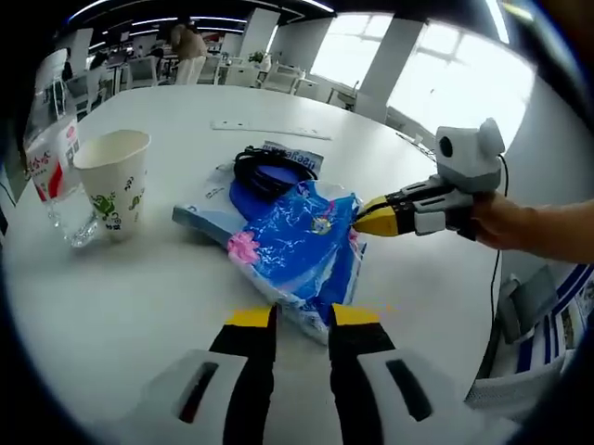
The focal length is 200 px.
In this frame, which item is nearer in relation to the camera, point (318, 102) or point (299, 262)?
point (299, 262)

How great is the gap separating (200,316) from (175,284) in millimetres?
33

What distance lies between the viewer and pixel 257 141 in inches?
12.96

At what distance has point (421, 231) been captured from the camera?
167 mm

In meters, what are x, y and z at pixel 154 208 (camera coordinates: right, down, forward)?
(-0.153, -0.013, 0.159)

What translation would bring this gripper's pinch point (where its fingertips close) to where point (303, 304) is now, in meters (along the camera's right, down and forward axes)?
(0.003, 0.001, -0.013)

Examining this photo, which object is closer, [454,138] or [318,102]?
[454,138]

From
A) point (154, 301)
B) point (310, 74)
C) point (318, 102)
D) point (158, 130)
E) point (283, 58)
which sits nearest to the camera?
point (154, 301)

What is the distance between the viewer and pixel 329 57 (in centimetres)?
291.8

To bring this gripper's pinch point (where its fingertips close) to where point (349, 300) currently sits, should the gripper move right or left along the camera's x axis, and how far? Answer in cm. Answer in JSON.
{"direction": "right", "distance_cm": 4.3}

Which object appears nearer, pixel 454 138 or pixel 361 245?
pixel 454 138

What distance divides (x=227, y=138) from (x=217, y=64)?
2790 mm

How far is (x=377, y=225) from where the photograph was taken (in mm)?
186

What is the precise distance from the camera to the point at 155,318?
96 millimetres

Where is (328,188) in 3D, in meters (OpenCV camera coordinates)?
(0.027, -0.033, 0.199)

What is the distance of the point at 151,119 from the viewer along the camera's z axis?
0.291 meters

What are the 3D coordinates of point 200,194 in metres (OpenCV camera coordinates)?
(-0.103, -0.026, 0.177)

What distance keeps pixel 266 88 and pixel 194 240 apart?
113.85 inches

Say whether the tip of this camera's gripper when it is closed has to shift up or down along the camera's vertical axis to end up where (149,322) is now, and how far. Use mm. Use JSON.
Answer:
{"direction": "down", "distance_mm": 22}

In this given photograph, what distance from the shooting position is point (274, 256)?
131 mm

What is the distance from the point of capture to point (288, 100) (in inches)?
27.99

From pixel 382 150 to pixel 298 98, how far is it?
0.530 m

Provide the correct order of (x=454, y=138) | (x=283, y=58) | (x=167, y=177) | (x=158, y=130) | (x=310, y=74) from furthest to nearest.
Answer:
(x=283, y=58) > (x=310, y=74) > (x=158, y=130) > (x=167, y=177) > (x=454, y=138)

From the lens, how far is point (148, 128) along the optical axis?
25.9cm

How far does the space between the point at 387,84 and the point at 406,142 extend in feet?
6.243

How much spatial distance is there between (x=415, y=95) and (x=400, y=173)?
2.423 metres

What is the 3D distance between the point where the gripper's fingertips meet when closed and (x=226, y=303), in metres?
0.055
